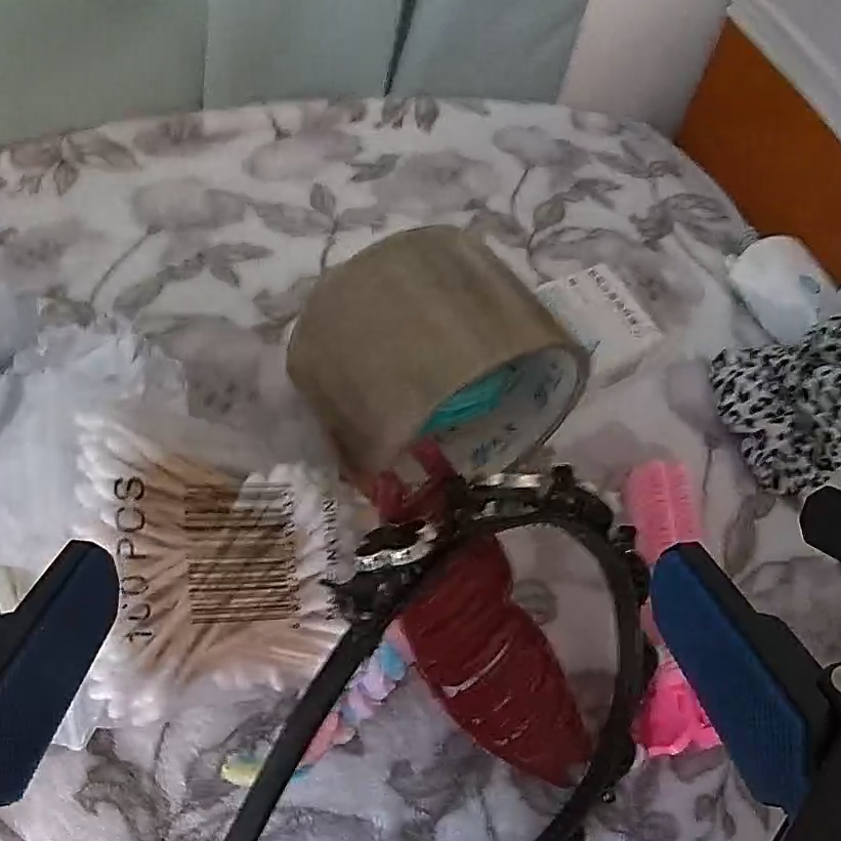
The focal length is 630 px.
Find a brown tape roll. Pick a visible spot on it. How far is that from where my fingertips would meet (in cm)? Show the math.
Where the fingertips would meet: at (381, 529), depth ≈ 13.1 cm
Brown tape roll: at (422, 316), depth ≈ 16.8 cm
Forward = object depth − fingertip depth = 16.8 − 13.1 = 3.7 cm
Right of the fingertips ≈ 1.1 cm
Down from the fingertips ≈ -4.8 cm
Distance = √(forward² + right² + down²) = √(3.7² + 1.1² + (-4.8)²) = 6.2 cm
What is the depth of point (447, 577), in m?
0.139
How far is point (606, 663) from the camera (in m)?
0.186
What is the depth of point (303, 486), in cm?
15.0
